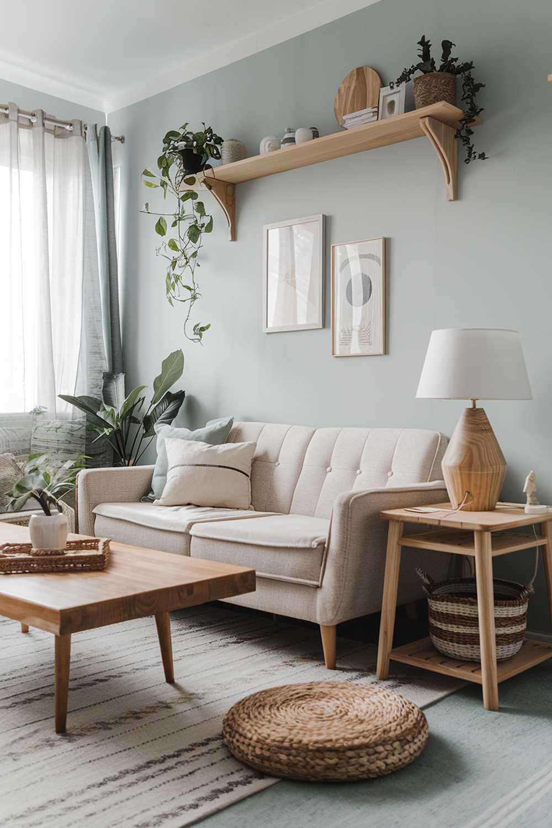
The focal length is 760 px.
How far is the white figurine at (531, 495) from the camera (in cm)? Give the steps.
Opposite edges: (529, 472), (545, 511)
True span ≈ 14.5 cm
Span in the image = √((545 − 529)² + (511 − 472)²) = 42 px
Depth = focal length × true span / span in the image = 760 × 14.5 / 42 = 262.4 cm
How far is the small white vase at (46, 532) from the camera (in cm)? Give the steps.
Opposite edges: (28, 532), (68, 532)
True span ≈ 12.8 cm
Span in the image = 68 − 28 = 40 px
Depth = focal length × true span / span in the image = 760 × 12.8 / 40 = 243.2 cm
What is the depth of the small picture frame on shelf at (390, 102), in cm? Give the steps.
Opposite edges: (387, 86), (387, 119)
True span ≈ 13.8 cm
Span in the image = 119 − 86 = 33 px
Depth = focal length × true span / span in the image = 760 × 13.8 / 33 = 317.8 cm
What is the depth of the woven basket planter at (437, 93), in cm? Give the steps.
Opposite edges: (413, 90), (457, 90)
True span ≈ 17.6 cm
Span in the image = 457 − 413 = 44 px
Depth = focal length × true span / span in the image = 760 × 17.6 / 44 = 304.0 cm
